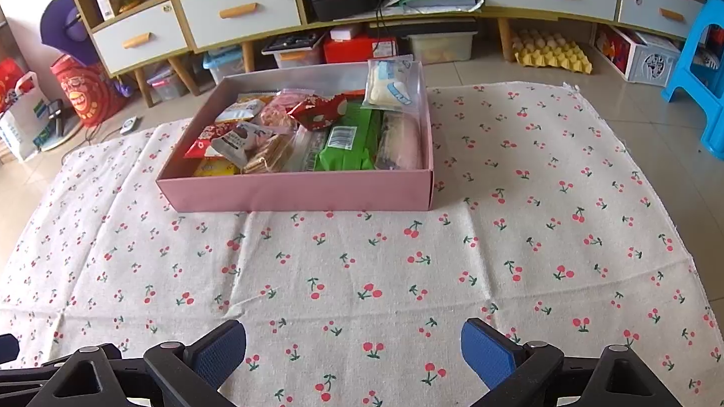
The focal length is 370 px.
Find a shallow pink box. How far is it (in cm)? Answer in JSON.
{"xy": [298, 192], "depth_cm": 30.8}
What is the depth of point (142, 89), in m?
1.172
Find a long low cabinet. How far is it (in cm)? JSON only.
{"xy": [263, 10], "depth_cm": 94.7}
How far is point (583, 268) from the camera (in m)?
0.253
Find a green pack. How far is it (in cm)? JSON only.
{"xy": [348, 142], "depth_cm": 30.6}
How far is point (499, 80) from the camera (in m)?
1.013
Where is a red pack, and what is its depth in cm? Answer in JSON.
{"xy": [321, 112], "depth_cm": 31.9}
